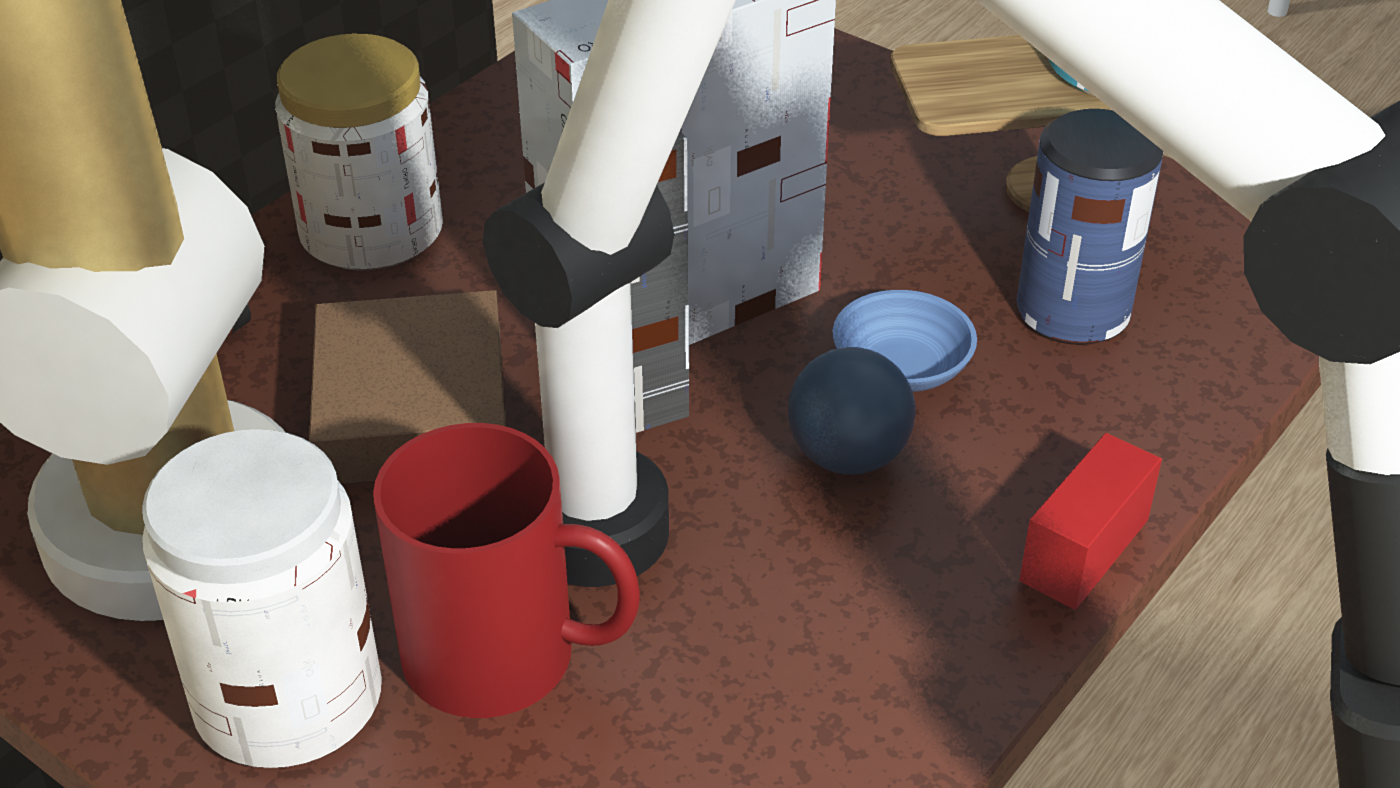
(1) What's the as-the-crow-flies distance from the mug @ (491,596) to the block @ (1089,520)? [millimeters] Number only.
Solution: 293
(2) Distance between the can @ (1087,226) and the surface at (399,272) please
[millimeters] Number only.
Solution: 406
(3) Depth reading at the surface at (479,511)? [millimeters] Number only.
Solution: 881
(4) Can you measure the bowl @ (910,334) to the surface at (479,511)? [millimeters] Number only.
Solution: 301
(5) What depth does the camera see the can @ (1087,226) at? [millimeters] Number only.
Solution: 999
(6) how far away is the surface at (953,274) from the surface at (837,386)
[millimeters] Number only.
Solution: 200
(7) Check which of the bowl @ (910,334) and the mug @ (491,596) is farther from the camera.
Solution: bowl
